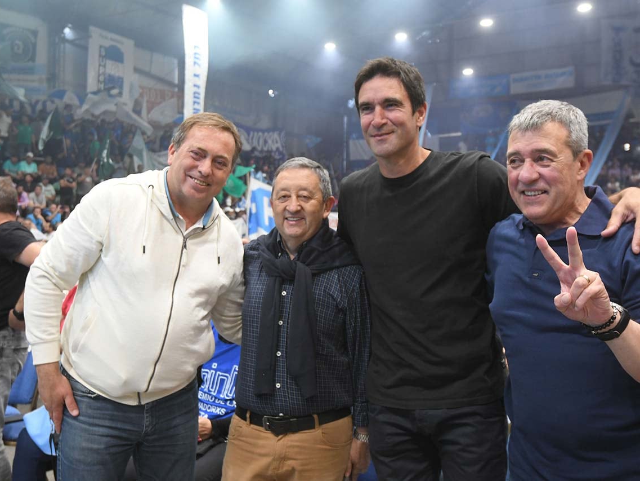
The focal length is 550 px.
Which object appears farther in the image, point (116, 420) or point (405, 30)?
point (405, 30)

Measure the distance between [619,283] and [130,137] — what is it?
11.6 metres

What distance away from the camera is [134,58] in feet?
39.5

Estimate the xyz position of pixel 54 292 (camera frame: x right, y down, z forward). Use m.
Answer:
(-0.76, 0.15, 1.56)

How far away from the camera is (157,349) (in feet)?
5.15

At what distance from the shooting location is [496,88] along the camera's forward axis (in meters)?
15.4

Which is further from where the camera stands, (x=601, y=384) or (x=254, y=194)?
(x=254, y=194)

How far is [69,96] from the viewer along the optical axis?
10.6 metres

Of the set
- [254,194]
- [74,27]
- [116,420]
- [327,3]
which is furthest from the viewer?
[327,3]

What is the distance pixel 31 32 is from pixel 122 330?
10.8 meters

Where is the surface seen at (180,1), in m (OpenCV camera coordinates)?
(-2.94, -5.03, 11.61)

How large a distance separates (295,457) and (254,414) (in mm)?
190

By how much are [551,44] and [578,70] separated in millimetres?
1136

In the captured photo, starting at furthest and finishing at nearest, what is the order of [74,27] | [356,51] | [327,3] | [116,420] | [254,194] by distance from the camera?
[356,51] > [327,3] > [74,27] > [254,194] > [116,420]

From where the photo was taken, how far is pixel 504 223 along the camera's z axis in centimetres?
152

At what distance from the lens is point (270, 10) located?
12.8 meters

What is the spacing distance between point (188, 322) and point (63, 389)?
0.40 metres

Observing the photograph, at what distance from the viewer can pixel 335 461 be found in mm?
1727

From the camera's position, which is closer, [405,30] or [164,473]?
[164,473]

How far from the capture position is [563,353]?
4.17 feet

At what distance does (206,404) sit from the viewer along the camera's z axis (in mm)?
2545

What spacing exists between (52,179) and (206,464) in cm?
900

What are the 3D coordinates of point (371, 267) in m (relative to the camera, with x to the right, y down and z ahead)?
(0.16, 0.08, 1.70)
